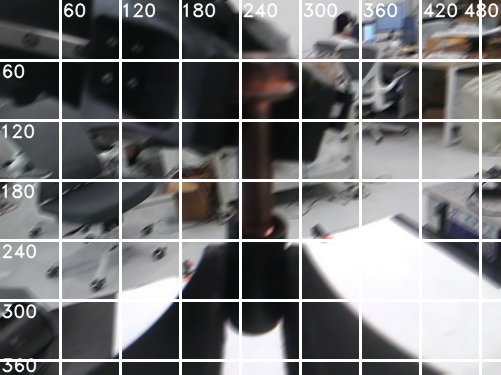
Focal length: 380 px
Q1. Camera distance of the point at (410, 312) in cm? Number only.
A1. 57.9

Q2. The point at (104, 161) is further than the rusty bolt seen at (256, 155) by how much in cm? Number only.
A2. 222.7

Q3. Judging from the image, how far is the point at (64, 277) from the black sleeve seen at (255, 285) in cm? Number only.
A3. 225.5

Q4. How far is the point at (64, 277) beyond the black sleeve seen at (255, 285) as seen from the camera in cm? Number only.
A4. 194.6

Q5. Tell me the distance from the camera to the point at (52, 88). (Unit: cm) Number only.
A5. 15.9

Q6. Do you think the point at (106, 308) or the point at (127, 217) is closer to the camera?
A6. point at (106, 308)

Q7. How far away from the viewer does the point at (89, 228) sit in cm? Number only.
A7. 244.7

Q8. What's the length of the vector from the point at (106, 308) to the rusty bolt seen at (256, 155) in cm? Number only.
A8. 66.7

